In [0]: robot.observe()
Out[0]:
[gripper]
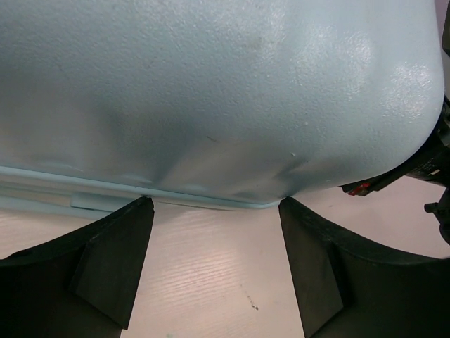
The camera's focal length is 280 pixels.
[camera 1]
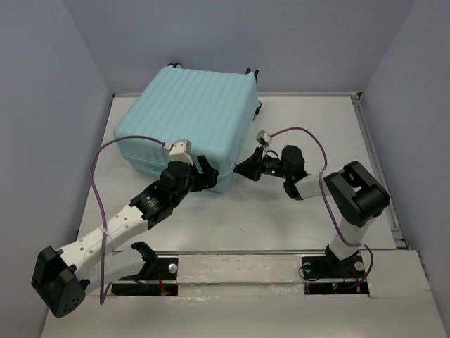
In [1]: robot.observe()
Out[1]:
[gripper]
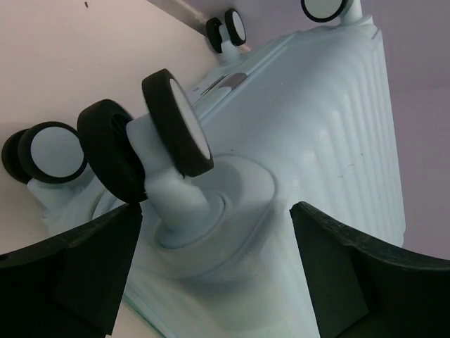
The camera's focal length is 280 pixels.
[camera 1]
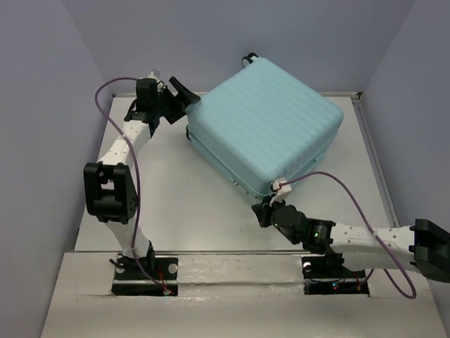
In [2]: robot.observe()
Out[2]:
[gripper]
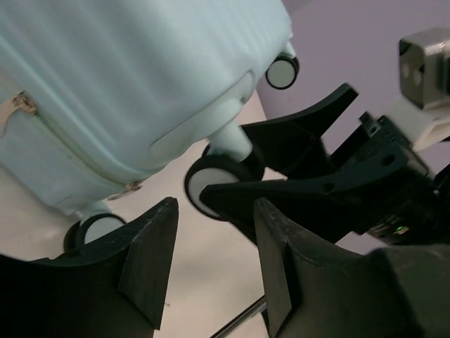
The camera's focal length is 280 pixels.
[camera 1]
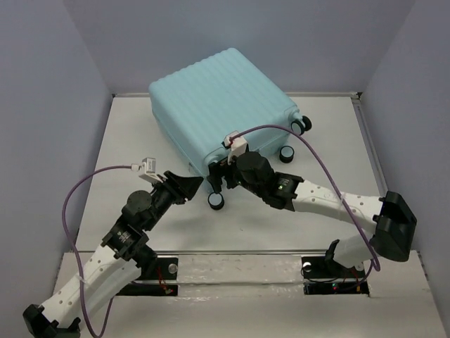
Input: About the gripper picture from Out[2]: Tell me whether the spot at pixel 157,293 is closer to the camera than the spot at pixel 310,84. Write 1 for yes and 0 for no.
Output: 1
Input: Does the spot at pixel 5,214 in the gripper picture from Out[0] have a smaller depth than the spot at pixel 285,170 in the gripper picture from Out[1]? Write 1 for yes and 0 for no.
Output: 0
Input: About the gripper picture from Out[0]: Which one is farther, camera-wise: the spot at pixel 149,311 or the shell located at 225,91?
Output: The spot at pixel 149,311
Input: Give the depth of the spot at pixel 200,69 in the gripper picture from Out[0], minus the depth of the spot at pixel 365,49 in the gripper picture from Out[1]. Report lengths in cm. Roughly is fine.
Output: -19 centimeters
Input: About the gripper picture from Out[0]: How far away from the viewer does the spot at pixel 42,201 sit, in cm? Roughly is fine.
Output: 24 centimeters
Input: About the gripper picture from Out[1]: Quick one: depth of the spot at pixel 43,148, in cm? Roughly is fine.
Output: 23 centimeters
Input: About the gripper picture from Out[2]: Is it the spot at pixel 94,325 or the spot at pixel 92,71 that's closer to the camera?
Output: The spot at pixel 94,325
